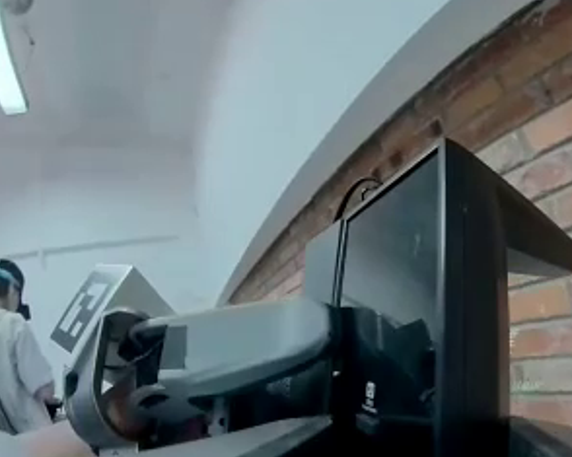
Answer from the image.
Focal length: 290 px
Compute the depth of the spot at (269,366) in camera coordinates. That's 11.1 cm.
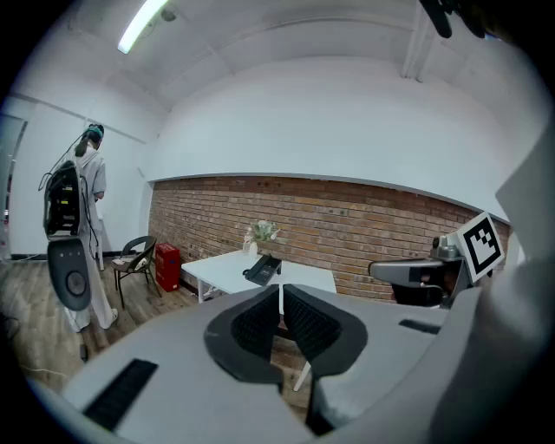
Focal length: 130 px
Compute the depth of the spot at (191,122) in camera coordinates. That's 144.3 cm.
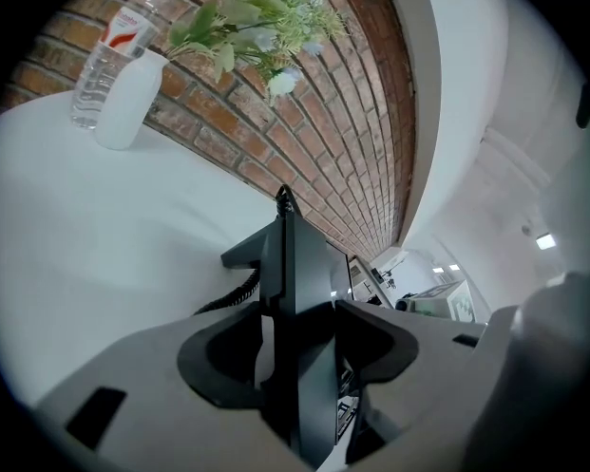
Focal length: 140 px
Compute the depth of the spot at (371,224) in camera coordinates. That's 108.5 cm.
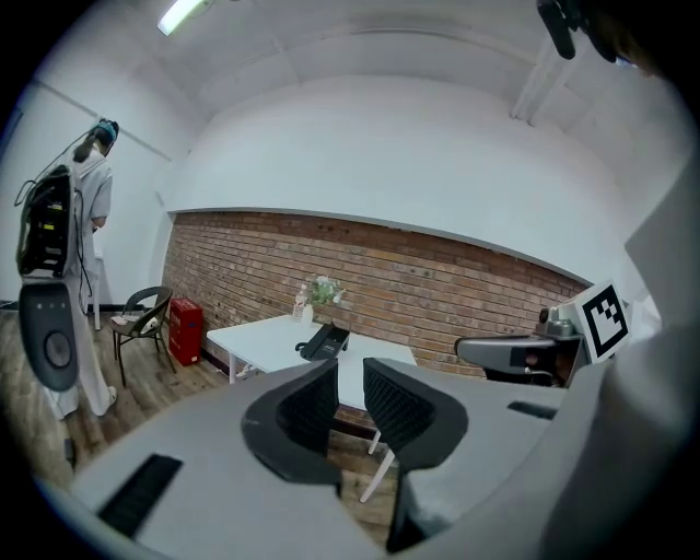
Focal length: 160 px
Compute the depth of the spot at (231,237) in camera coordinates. That's 127.9 cm.
